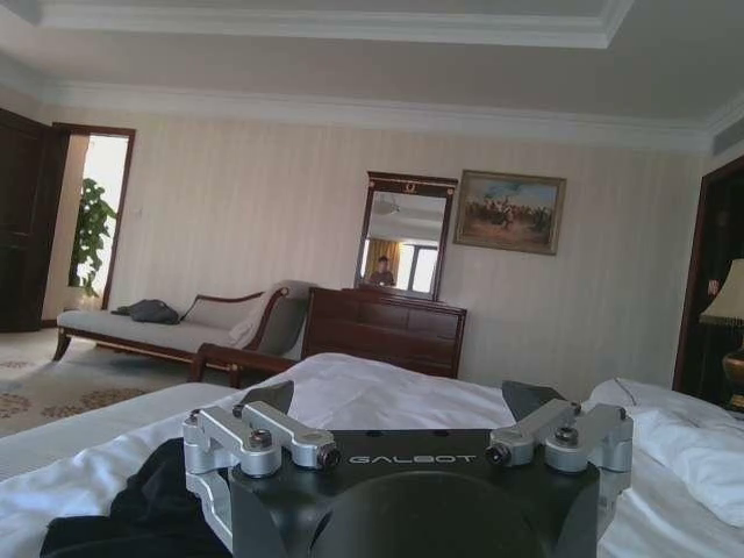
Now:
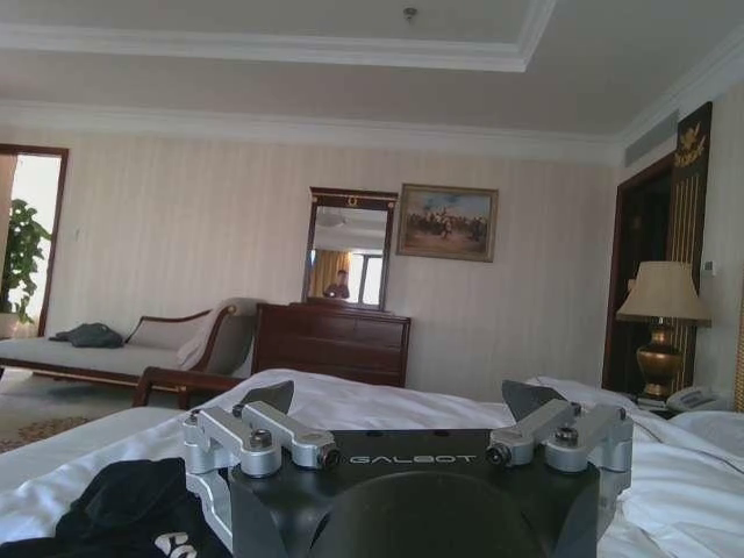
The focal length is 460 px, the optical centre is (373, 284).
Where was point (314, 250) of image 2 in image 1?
[368, 236]
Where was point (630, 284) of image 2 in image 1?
[712, 285]
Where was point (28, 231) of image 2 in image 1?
[96, 210]
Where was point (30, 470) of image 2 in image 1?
[89, 438]
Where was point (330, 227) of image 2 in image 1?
[383, 215]
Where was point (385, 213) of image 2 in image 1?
[443, 200]
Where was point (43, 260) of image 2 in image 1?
[109, 238]
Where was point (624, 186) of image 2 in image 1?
[710, 177]
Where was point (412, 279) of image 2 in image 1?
[468, 270]
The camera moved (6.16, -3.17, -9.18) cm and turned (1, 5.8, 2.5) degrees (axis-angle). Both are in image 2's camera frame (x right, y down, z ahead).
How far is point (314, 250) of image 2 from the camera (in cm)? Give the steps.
Same point in image 1: (368, 236)
Lens distortion: small
Without the rotation = (368, 236) rotated by (-1, -5.8, -2.5) degrees = (319, 245)
Shift in x = 319 − 314 = 5 px, too small to triangulate
Estimated depth ≈ 380.9 cm
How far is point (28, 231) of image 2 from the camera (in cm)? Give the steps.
Same point in image 1: (96, 210)
Lens distortion: small
Without the rotation = (96, 210) rotated by (-1, -5.8, -2.5) degrees = (26, 227)
Shift in y = 227 − 231 = -4 px, too small to triangulate
Estimated depth ≈ 435.8 cm
